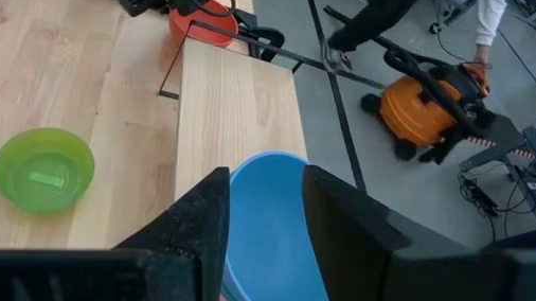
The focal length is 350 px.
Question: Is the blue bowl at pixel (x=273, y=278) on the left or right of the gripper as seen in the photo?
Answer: right

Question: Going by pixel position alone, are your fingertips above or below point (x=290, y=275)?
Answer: above

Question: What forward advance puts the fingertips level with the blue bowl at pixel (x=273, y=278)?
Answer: about 16.2 cm

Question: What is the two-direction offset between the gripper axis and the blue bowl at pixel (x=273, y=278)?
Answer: right by 3.2 cm and down by 20.1 cm

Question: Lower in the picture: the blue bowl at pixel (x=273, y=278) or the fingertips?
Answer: the blue bowl at pixel (x=273, y=278)

